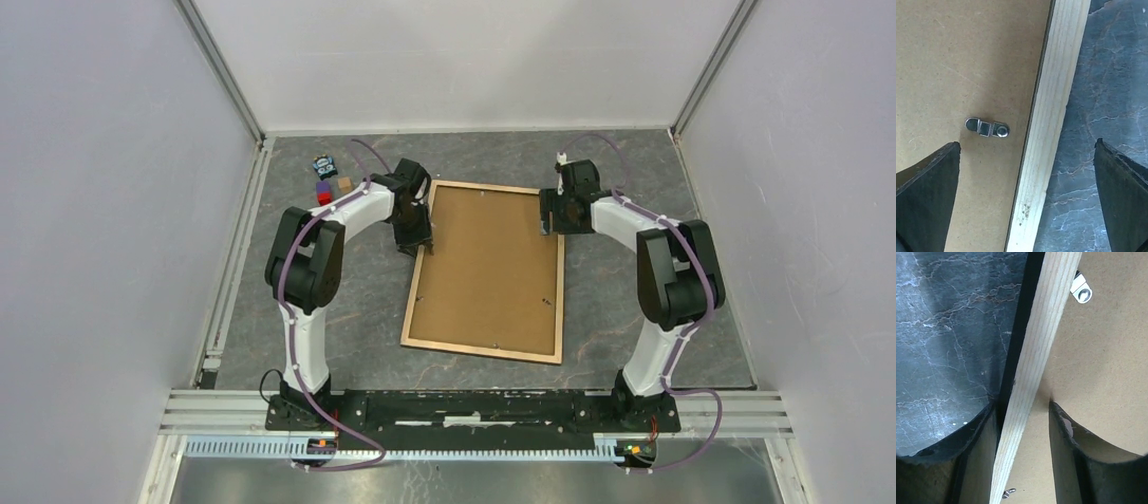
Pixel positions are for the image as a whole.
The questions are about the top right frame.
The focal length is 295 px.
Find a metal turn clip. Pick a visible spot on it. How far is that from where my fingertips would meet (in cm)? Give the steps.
Where the fingertips would meet: pixel (1026, 148), depth ~ 15.0 cm
Metal turn clip: pixel (988, 128), depth ~ 15.4 cm
Ahead = object depth - fingertip depth = 15.4 - 15.0 = 0.4 cm
Right of the fingertips ~ -2.0 cm
Down from the fingertips ~ -1.0 cm
Distance = sqrt(ahead**2 + right**2 + down**2) = sqrt(0.4**2 + (-2.0)**2 + (-1.0)**2) = 2.3 cm
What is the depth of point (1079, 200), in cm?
17.8
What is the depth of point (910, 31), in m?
0.140
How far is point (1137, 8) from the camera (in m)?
0.143
